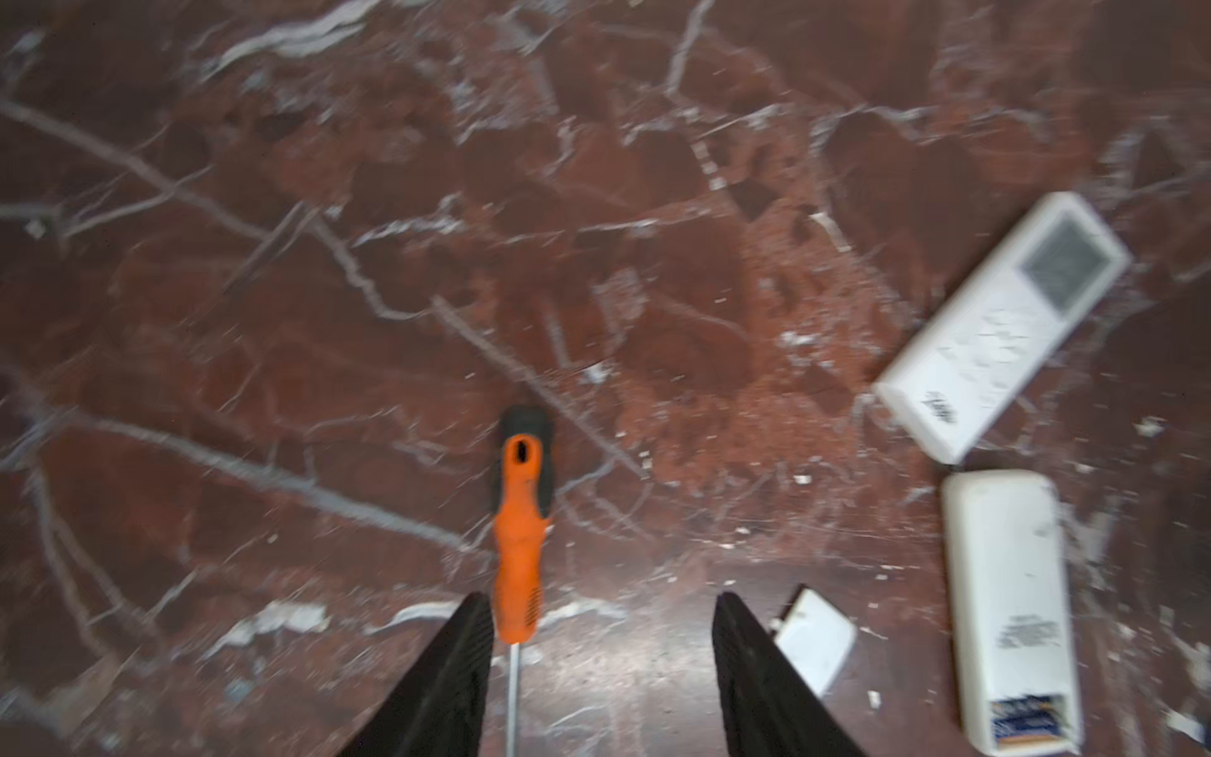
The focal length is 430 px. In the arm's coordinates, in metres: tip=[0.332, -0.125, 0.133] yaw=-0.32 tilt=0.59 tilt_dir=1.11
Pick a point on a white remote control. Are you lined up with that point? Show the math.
White remote control: pixel (965, 366)
Going straight down, the gripper lands at: (575, 513)
Offset right in the image ≈ 0.207 m
Offset up in the image ≈ 0.070 m
Image right, in the arm's axes = (cos(yaw), sin(yaw)) = (cos(-0.32), sin(-0.32)) = (0.949, -0.315)
Image up, in the arm's axes = (-sin(yaw), cos(yaw)) = (0.315, 0.949)
Move = offset right × image right + offset up × image up = 0.207 × (0.949, -0.315) + 0.070 × (0.315, 0.949) = (0.218, 0.001) m
New position = tip + move = (0.332, -0.125) + (0.218, 0.001) = (0.550, -0.124) m
Distance to move = √(0.218² + 0.001²) = 0.218 m
Lined up (within 0.02 m)? 0.218 ≥ 0.02, so no
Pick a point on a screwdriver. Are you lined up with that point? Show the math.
Screwdriver: pixel (523, 471)
Going straight down, the gripper lands at: (575, 513)
Offset right in the image ≈ -0.024 m
Offset up in the image ≈ 0.022 m
Image right, in the arm's axes = (cos(yaw), sin(yaw)) = (cos(-0.32), sin(-0.32)) = (0.949, -0.315)
Image up, in the arm's axes = (-sin(yaw), cos(yaw)) = (0.315, 0.949)
Move = offset right × image right + offset up × image up = -0.024 × (0.949, -0.315) + 0.022 × (0.315, 0.949) = (-0.016, 0.028) m
New position = tip + move = (0.332, -0.125) + (-0.016, 0.028) = (0.316, -0.097) m
Distance to move = √((-0.016)² + 0.028²) = 0.032 m
Lined up (within 0.02 m)? 0.032 ≥ 0.02, so no
